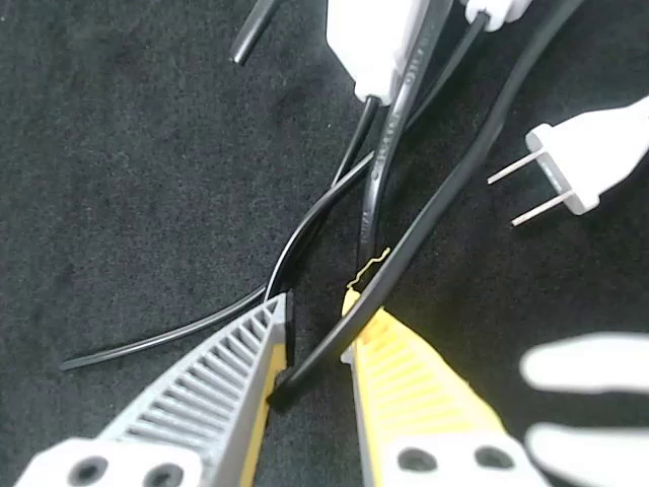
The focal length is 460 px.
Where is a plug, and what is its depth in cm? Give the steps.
Position in the image: (591, 151)
Endpoints: (563, 122), (587, 211)
Size in pixels = sqrt((587 - 563)^2 + (211 - 122)^2) = 92 px
Real size: about 2.3 cm
Depth = focal length * real size / size in pixels = 460 * 2.3 / 92 = 11.5 cm
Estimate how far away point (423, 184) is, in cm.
13.1
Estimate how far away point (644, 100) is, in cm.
11.4
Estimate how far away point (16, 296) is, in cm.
15.4
